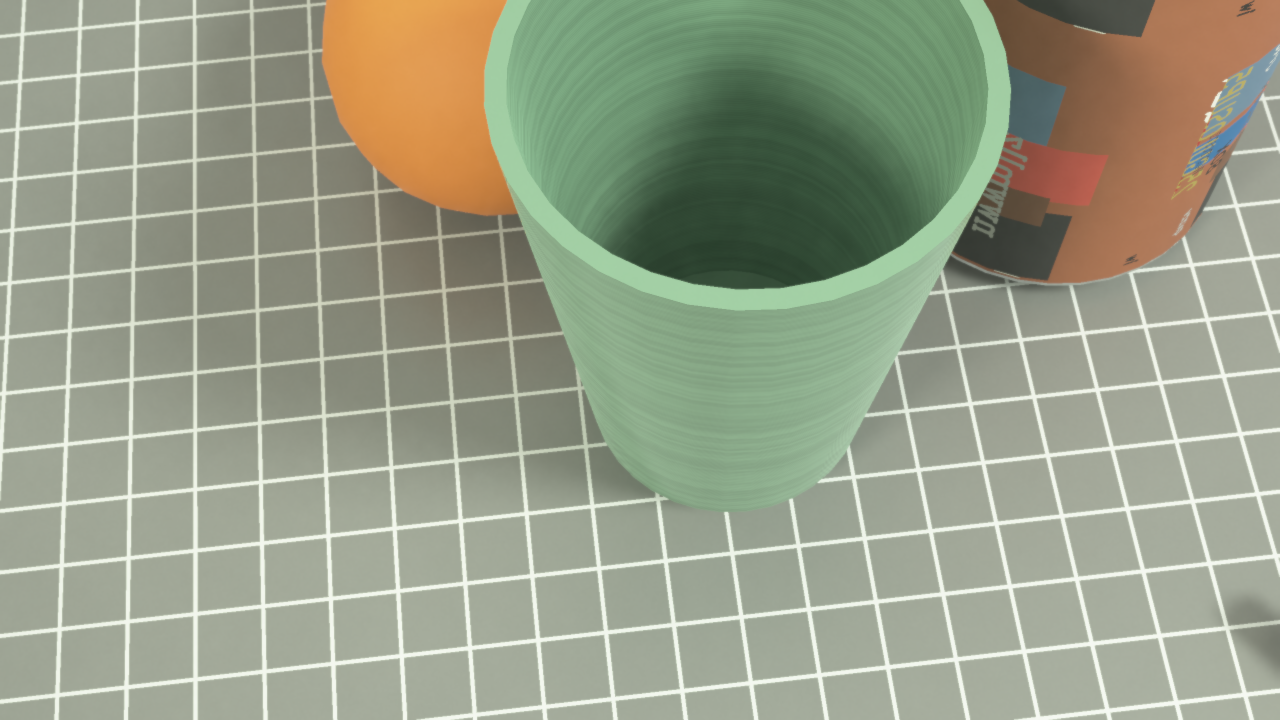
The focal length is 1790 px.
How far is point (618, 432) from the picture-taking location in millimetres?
296

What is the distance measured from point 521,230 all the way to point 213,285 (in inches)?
2.31

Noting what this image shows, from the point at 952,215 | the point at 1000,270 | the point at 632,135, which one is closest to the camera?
the point at 952,215

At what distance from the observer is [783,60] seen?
0.926 ft

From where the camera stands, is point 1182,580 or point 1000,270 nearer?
point 1182,580

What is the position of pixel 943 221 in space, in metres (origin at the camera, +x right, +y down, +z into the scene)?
(0.039, -0.018, 0.230)

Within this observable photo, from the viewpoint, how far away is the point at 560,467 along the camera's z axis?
0.318 m

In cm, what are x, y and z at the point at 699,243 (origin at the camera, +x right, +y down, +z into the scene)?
(1.1, -2.1, 32.3)

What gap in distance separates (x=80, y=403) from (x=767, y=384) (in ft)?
0.463

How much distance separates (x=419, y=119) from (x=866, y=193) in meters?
0.076

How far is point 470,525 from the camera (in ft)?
1.029

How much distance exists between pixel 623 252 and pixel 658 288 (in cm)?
8.7

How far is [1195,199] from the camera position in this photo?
31.6cm

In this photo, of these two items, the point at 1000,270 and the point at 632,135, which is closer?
the point at 632,135

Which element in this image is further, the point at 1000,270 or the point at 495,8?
the point at 1000,270

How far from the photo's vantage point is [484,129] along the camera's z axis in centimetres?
30.1

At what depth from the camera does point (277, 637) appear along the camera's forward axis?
1.001 ft

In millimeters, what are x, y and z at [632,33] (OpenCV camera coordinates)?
(-1, -50, 272)

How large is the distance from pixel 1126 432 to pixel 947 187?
0.280 feet

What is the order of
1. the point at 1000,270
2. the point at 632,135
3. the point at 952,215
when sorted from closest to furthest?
the point at 952,215 < the point at 632,135 < the point at 1000,270

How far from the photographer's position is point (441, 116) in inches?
11.82

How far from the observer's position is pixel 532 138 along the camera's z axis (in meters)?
0.258
